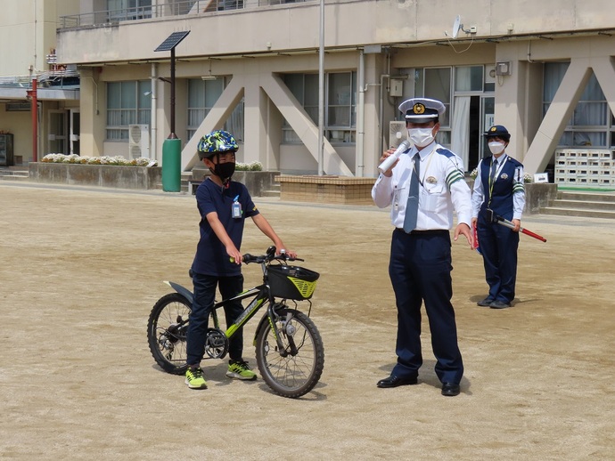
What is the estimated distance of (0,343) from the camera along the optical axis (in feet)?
28.9

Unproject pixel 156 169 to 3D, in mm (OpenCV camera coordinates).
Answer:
(-4728, -1911, 34562)

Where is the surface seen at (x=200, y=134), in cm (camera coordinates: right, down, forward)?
(-370, -331, 3809)

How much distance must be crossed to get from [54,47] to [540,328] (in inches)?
1605

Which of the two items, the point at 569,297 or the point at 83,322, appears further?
the point at 569,297

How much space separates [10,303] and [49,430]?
485 centimetres

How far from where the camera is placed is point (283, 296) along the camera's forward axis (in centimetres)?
709

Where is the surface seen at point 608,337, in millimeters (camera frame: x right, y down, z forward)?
(2596, 927, 9531)

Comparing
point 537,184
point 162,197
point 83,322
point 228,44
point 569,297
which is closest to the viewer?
point 83,322

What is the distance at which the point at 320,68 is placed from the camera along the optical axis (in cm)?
3070

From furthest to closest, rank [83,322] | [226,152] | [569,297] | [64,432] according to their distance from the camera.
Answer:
[569,297], [83,322], [226,152], [64,432]

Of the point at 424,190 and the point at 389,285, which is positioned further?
the point at 389,285

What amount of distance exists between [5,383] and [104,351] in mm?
1239

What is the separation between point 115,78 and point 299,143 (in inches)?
378

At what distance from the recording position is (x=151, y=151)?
4022 centimetres

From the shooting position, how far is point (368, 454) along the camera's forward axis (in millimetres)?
5871

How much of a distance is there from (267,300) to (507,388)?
5.75 feet

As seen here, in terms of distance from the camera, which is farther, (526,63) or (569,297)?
(526,63)

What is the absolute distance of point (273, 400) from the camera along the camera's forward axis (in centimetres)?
716

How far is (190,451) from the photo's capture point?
5859 millimetres

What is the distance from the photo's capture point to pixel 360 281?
1315 cm

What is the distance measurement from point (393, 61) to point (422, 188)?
25849 mm

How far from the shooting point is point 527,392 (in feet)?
24.2
